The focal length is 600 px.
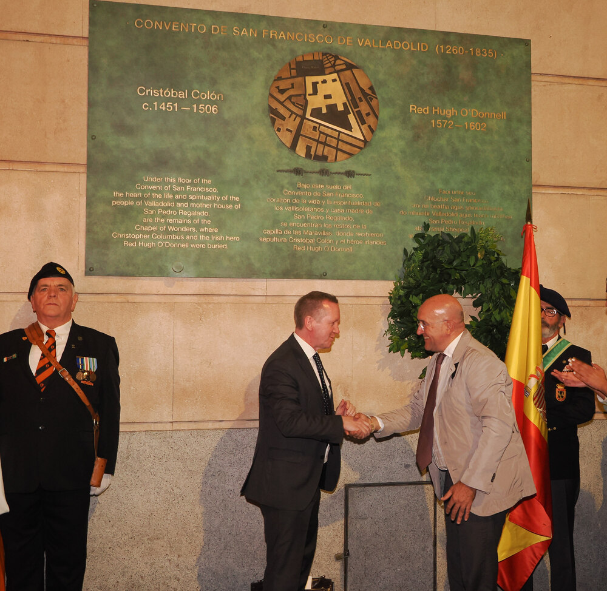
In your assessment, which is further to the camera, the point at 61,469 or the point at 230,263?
the point at 230,263

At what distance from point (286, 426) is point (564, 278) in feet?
8.66

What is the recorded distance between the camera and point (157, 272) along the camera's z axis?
13.2ft

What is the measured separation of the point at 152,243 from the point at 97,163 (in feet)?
2.09

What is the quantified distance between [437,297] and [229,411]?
64.1 inches

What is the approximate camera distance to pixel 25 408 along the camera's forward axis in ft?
11.2

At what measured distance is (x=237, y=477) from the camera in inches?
159

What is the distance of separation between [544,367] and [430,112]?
6.56 feet

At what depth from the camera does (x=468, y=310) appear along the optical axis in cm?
442

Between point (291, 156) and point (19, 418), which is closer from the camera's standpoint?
point (19, 418)

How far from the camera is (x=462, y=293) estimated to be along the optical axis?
3.96m

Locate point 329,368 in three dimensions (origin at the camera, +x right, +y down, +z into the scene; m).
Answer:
(0.19, 0.52, 4.23)

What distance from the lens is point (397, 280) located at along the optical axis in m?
4.25

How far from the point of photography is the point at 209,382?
407 centimetres

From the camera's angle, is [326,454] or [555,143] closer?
[326,454]

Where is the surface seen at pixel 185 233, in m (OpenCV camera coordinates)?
(-0.80, -0.42, 4.04)

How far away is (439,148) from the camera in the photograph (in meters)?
4.41

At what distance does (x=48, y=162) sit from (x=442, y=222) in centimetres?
277

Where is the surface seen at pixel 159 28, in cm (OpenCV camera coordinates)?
(-98, -182, 406)

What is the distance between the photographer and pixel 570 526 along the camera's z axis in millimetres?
3855

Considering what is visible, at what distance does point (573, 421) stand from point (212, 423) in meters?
2.37
